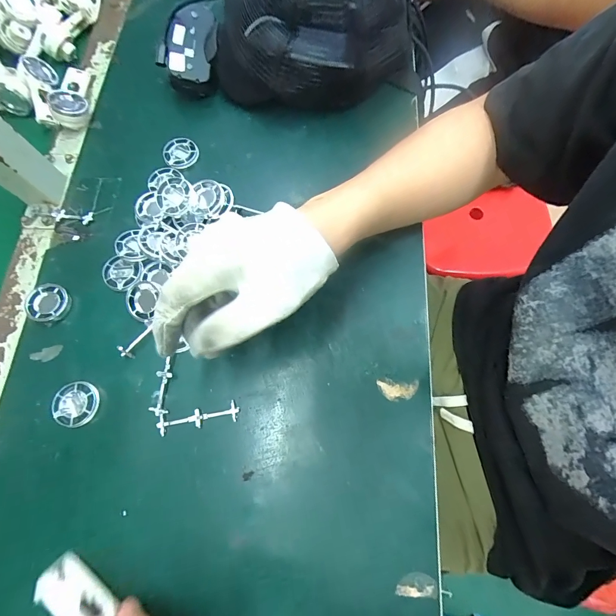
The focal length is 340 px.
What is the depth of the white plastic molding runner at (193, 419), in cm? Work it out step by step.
Edge pixels: (156, 425), (240, 409)
Actual size ~ 7.5 cm
Apparent size = sqrt((240 - 156)**2 + (425 - 409)**2) = 86 px
Depth = focal length * actual size / apparent size = 340 * 7.5 / 86 = 29.7 cm
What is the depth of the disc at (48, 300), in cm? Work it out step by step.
Edge pixels: (25, 303), (71, 303)
Actual size ~ 4.6 cm
Apparent size = 71 - 25 = 46 px
Depth = focal length * actual size / apparent size = 340 * 4.6 / 46 = 34.0 cm
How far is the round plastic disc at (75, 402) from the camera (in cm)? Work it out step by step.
Edge pixels: (51, 404), (100, 404)
Actual size ~ 4.4 cm
Apparent size = 100 - 51 = 49 px
Depth = focal length * actual size / apparent size = 340 * 4.4 / 49 = 30.5 cm
